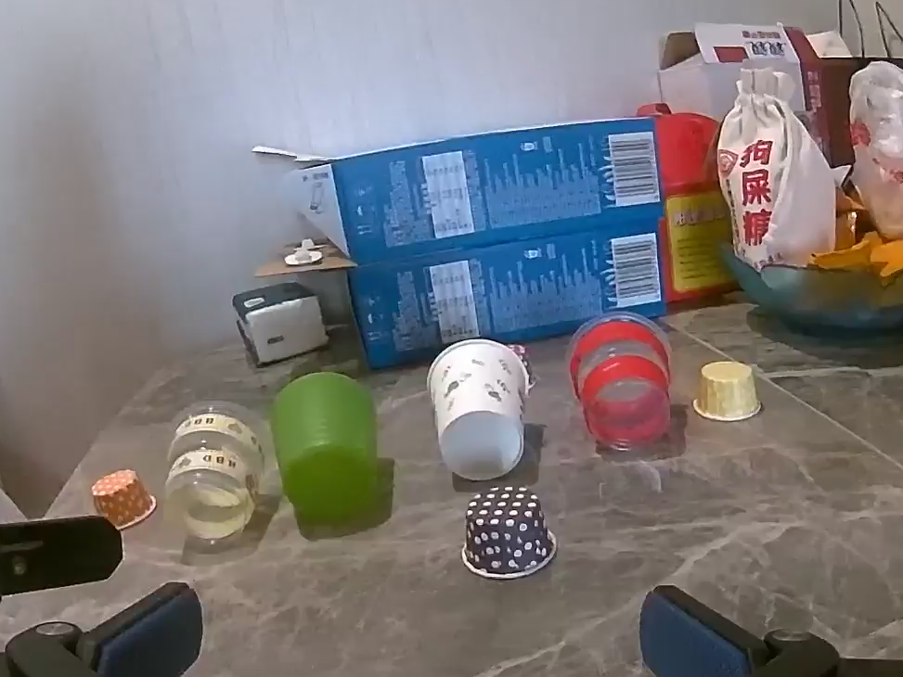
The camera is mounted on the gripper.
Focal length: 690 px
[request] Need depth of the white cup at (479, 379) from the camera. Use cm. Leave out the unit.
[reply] 42.1
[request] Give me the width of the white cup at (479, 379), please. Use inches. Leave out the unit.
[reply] 2.1
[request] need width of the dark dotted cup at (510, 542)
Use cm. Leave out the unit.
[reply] 4.1
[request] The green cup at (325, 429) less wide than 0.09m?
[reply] yes
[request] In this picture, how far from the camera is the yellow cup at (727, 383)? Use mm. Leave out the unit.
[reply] 423
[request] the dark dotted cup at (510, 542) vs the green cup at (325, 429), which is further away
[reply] green cup
